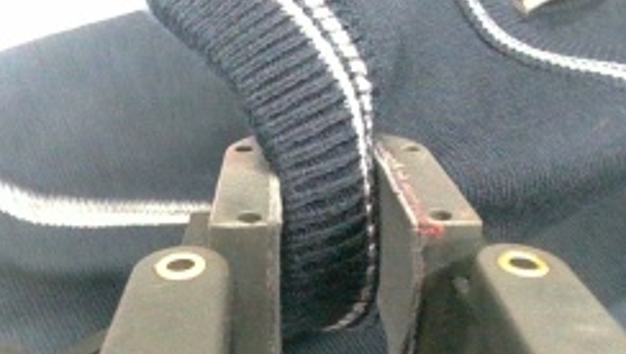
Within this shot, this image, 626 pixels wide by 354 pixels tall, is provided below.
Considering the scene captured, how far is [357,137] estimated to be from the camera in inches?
4.02

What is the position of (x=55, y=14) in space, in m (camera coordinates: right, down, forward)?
(-0.108, -0.068, 0.234)

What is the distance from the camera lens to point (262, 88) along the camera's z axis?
103 mm

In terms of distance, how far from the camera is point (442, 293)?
0.273 ft

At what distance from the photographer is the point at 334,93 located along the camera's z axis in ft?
0.336

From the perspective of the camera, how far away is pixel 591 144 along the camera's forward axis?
0.154 meters

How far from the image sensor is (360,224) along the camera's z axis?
0.101m

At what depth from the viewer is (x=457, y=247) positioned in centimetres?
8.3

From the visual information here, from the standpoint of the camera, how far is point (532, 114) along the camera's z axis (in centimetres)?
15.8

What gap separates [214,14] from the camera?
0.107 meters
